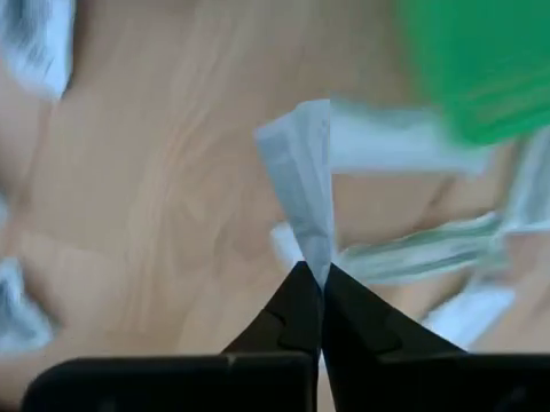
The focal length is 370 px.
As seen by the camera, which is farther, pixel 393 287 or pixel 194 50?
pixel 393 287

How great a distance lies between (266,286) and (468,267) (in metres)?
0.11

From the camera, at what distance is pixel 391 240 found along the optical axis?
19.0 centimetres

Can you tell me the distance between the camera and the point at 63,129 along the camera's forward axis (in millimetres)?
164

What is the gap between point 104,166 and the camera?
170mm

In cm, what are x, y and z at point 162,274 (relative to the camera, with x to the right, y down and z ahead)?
(-5.7, 3.5, 18.9)

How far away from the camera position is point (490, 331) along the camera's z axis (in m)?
0.21

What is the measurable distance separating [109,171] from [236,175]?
0.06 meters

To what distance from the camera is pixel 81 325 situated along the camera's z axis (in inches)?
7.73

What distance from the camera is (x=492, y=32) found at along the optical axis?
0.16m

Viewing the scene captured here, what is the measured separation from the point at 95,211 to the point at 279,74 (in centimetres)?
10.6

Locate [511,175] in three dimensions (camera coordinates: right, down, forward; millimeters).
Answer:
(117, -15, 182)

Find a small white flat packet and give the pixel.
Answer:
[301,172]

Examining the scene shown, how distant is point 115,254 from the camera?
0.604 ft

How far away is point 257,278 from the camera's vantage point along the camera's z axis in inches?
7.58

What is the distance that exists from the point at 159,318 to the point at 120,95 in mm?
114

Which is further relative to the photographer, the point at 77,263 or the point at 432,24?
the point at 77,263

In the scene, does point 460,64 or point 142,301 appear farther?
point 142,301
